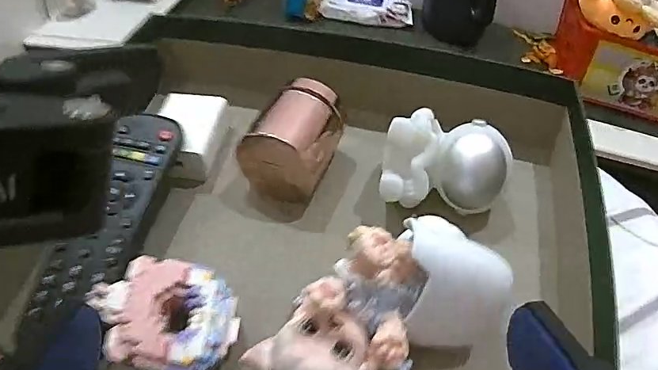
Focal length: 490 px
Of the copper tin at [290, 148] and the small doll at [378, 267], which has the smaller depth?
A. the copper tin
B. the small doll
B. the small doll

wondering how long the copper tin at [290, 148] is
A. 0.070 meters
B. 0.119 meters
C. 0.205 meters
A. 0.070 meters

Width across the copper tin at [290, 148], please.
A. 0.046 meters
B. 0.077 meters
A. 0.046 meters

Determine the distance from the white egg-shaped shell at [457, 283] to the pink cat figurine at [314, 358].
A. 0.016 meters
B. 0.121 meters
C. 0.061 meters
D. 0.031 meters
C. 0.061 meters

